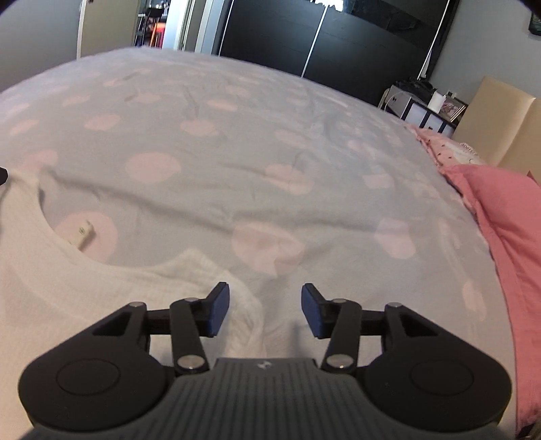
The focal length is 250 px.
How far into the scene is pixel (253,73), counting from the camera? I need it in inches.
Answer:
Approx. 33.0 inches
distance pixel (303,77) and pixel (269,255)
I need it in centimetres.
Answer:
Approx. 206.3 centimetres
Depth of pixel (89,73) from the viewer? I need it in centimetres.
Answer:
Approx. 54.2 centimetres
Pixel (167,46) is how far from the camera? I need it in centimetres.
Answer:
Approx. 257.8 centimetres
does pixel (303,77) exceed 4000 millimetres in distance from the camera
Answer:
No
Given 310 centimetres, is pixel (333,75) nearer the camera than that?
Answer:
Yes
